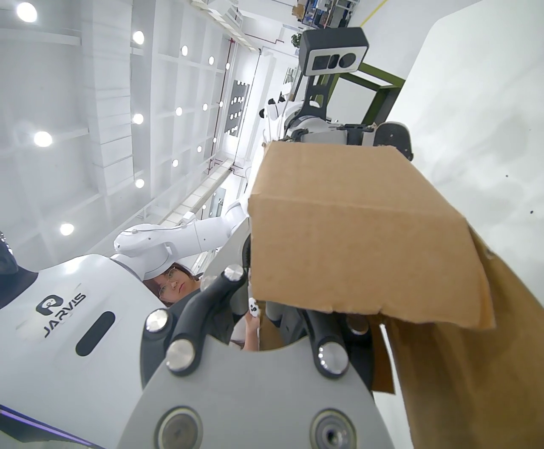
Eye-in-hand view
What's the depth of the carton at (360, 237) in this frame, in mm? 65 millimetres
Is point (460, 188) more remote from the camera than point (431, 173)? Return a boolean. false
please estimate depth for point (231, 72)
Measure in mm. 6137 millimetres
I wonder if point (299, 202) is further away from the camera than point (215, 66). Return a boolean. false
Report the depth value at point (370, 271). Measure in mm. 60 millimetres
